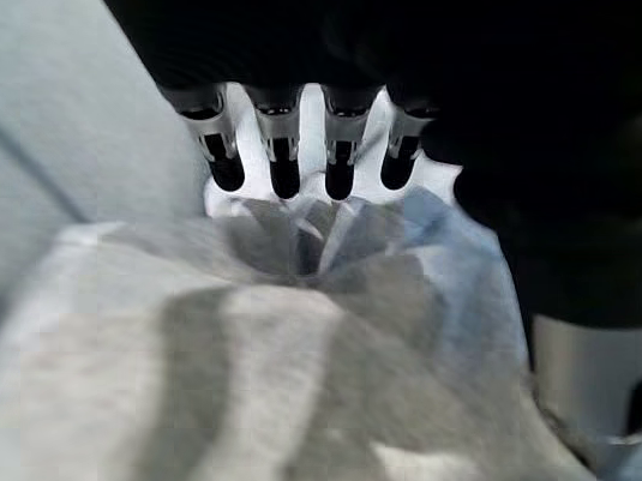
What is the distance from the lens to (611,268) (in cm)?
5.3

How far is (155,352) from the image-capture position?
85mm

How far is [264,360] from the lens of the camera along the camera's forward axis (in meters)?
0.088

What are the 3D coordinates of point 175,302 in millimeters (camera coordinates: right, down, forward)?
(-38, 17, 99)

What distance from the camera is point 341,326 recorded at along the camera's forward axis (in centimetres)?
10.0

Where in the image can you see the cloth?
[244, 389]

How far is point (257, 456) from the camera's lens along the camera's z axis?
0.226 ft

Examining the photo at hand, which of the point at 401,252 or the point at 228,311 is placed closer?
the point at 228,311

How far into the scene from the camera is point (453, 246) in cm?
13.6

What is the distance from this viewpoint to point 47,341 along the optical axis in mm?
80

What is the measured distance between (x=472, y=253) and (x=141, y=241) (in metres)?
0.105

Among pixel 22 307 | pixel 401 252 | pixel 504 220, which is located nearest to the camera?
pixel 504 220

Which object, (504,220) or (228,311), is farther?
(228,311)

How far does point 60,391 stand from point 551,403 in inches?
3.91

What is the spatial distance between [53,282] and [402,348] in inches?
3.42

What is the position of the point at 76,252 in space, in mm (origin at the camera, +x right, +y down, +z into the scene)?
(-61, 3, 97)

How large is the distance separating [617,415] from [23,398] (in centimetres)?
11.3

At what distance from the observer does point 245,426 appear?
0.240ft
